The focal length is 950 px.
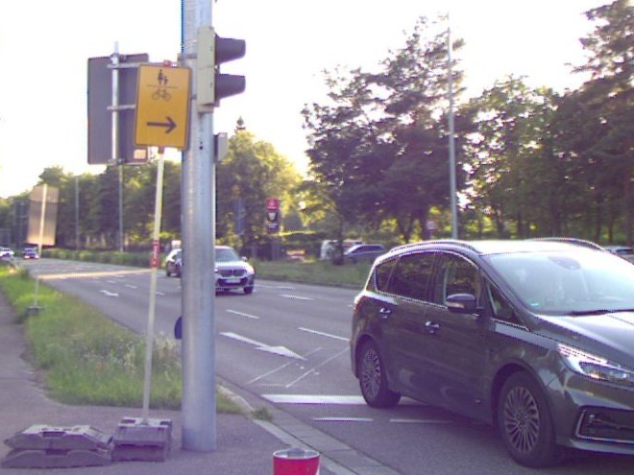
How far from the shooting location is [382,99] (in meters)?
58.9

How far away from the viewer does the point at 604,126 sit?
69856 mm

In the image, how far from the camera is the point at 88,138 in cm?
790

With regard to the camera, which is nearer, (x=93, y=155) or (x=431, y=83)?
(x=93, y=155)

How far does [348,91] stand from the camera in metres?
57.3

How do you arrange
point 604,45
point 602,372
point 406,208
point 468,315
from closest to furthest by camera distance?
1. point 602,372
2. point 468,315
3. point 406,208
4. point 604,45

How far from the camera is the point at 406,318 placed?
8.99 metres

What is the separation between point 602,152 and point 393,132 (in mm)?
12962

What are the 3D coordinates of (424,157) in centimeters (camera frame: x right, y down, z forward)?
(676, -495, 6247)

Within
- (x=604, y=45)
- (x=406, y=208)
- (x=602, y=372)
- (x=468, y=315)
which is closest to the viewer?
(x=602, y=372)

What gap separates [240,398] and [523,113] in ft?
239

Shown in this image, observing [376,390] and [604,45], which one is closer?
[376,390]

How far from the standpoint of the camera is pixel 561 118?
243 ft

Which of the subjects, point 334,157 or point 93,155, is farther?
point 334,157

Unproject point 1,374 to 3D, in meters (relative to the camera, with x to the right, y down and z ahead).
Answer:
(-3.96, 1.66, 11.60)

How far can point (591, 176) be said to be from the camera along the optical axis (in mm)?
70243

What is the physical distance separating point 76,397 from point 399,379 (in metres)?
3.37

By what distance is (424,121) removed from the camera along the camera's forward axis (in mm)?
64888

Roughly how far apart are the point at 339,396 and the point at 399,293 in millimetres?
1524

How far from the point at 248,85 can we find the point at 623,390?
340 cm

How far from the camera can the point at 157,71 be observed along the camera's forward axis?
290 inches

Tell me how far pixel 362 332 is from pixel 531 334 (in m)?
3.24

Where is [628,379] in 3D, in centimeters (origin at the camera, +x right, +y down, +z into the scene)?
(205, 91, 657)
